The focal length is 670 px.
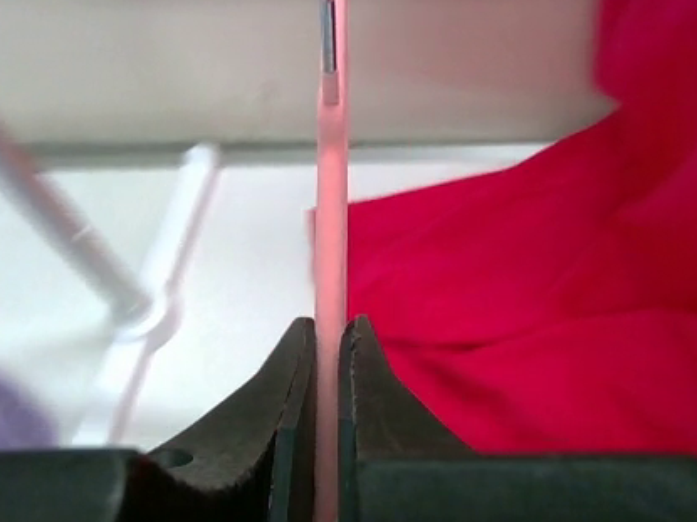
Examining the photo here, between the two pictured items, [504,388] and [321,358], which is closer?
[321,358]

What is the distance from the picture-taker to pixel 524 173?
0.584 m

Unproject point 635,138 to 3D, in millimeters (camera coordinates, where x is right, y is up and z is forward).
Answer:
(228, 97, 519)

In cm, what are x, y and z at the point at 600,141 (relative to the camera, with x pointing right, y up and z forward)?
(22.2, 10.5, 57.7)

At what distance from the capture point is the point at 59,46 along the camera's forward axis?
65.2cm

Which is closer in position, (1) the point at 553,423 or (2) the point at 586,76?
(1) the point at 553,423

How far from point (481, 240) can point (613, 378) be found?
0.155 metres

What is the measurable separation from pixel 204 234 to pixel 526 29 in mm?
345

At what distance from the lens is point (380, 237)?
23.06 inches

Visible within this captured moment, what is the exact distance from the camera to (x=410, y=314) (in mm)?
517

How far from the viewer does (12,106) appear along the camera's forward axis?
74.5cm

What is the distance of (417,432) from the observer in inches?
3.29

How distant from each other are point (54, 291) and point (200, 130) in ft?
0.745

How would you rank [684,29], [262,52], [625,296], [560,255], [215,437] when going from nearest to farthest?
[215,437] < [684,29] < [625,296] < [560,255] < [262,52]

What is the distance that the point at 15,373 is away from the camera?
0.596 meters

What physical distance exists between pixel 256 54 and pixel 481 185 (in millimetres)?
243

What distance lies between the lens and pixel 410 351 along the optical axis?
20.35 inches
